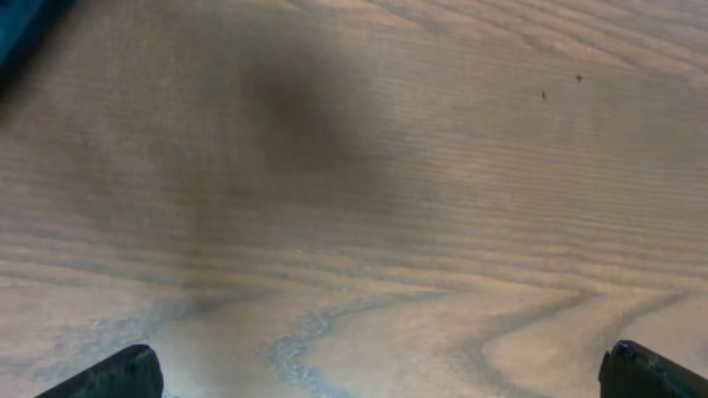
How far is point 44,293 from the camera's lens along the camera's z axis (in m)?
0.241

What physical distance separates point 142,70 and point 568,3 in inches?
12.38

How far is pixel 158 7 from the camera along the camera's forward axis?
0.939 ft

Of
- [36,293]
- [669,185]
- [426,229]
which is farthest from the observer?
[669,185]

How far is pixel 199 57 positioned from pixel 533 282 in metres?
0.253

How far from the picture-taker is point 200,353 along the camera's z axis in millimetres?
251

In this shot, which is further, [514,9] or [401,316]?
[514,9]

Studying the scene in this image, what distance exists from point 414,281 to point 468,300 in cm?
3.7

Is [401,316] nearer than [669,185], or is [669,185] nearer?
[401,316]

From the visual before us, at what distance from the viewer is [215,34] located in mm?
291

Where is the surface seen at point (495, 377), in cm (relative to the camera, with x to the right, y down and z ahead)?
(8.8, 11.0, 28.4)

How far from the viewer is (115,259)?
25.2 centimetres

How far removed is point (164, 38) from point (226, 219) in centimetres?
11.4

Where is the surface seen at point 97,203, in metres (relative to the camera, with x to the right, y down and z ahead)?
(-0.135, 0.002, 0.256)

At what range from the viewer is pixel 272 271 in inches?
10.57

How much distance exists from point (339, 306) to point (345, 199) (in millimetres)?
64

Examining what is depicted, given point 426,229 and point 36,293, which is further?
point 426,229

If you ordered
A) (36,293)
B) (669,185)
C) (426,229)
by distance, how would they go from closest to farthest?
(36,293) < (426,229) < (669,185)

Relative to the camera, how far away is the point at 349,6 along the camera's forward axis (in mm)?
317

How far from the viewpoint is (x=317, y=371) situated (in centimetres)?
26.2

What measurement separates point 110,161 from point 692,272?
1.315 feet

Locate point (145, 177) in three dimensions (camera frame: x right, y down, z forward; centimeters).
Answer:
(-11.4, -1.2, 26.4)

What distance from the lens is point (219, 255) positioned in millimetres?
264
